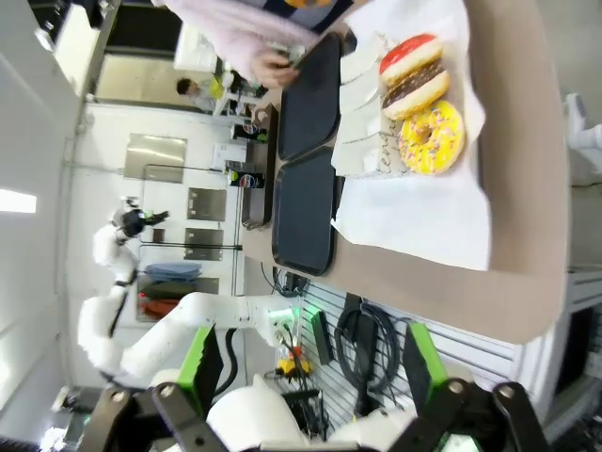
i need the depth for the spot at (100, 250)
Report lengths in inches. 41.0 in
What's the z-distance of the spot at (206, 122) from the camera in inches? 159.1 in
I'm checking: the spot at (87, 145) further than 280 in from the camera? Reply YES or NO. NO
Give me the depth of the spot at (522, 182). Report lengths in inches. 11.4 in
